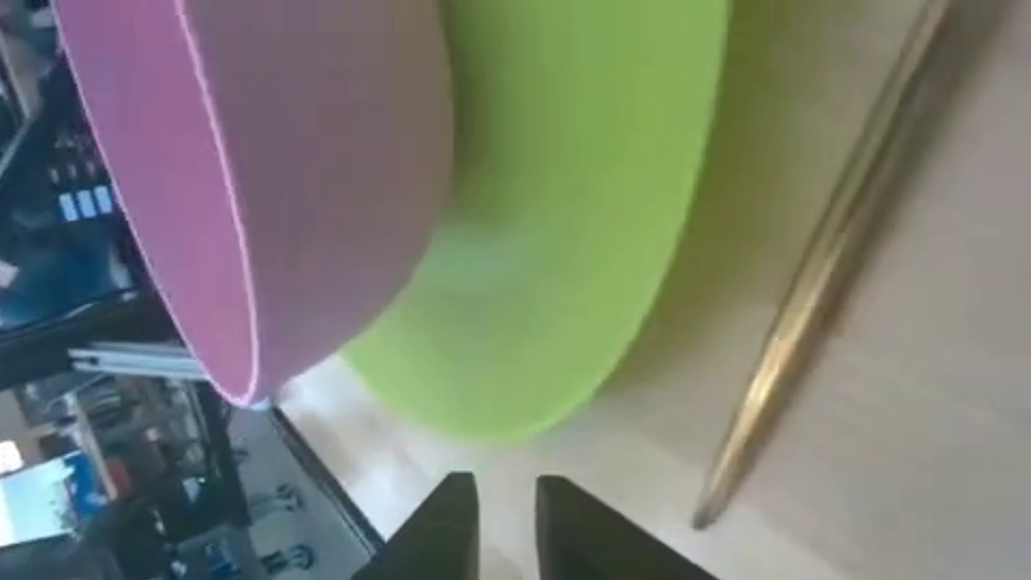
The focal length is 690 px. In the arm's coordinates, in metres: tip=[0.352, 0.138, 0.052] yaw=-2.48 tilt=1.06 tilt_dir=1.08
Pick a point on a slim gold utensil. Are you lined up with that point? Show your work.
Slim gold utensil: at (828, 277)
Where the gripper would land if it went straight down: (771, 369)
Gap right in the picture: about 0.002 m
Gap up in the picture: about 0.022 m
Picture right, in the arm's axes = (cos(yaw), sin(yaw)) = (cos(-2.48), sin(-2.48)) = (-0.789, -0.614)
Picture up, in the arm's axes = (-sin(yaw), cos(yaw)) = (0.614, -0.789)
Move = gap right * picture right + gap up * picture up = 0.002 * (-0.789, -0.614) + 0.022 * (0.614, -0.789) = (0.012, -0.019) m
New position = tip + move = (0.352, 0.138) + (0.012, -0.019) = (0.364, 0.119) m
Distance to move = sqrt(0.012^2 + (-0.019)^2) = 0.022 m
Lined up (within 0.02 m)? 0.022 >= 0.02, so no
